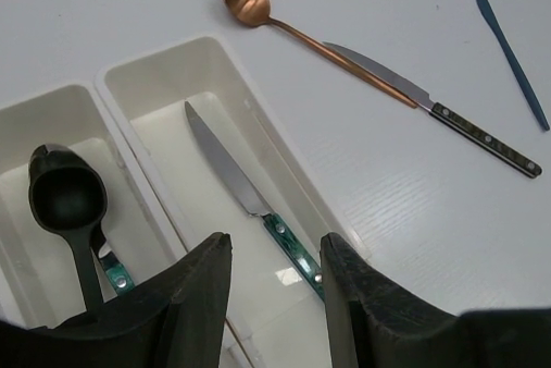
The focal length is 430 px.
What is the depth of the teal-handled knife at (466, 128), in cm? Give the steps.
Physical span ≈ 22.1 cm
Opposite edges: (338, 45), (538, 175)
Span in pixels = √((538 - 338)² + (175 - 45)²) = 239 px
Distance = focal length × physical span / span in pixels = 430 × 22.1 / 239 = 39.8 cm
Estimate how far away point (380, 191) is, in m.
0.36
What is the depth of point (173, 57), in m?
0.31
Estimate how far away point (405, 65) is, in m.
0.42
